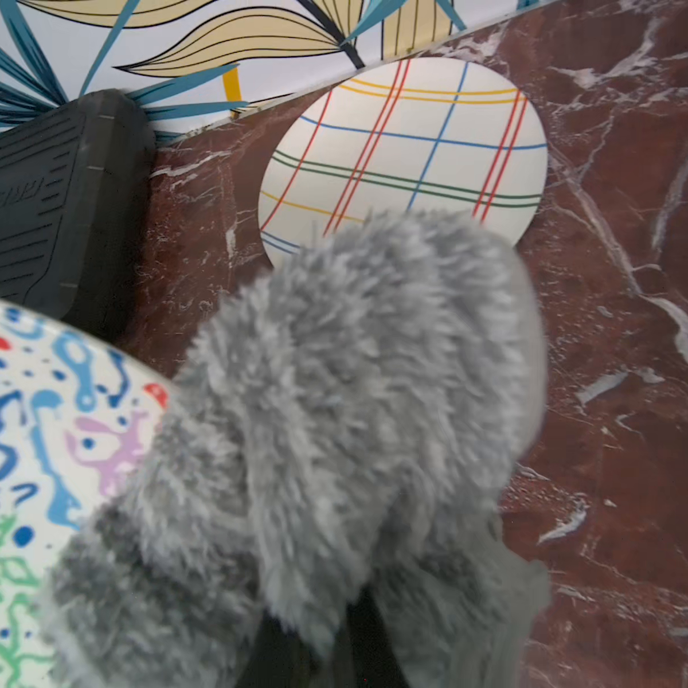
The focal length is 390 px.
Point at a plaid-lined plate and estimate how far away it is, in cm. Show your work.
Pixel: (425, 135)
Opposite edges: (267, 168), (545, 142)
Apparent size = sqrt((545 - 267)^2 + (168 - 142)^2) = 279 px
Real size ≈ 25.4 cm
Distance = focal length * real size / apparent size = 390 * 25.4 / 279 = 35.5 cm
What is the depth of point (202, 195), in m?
0.440
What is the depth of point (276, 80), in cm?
45.9
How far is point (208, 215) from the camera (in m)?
0.427
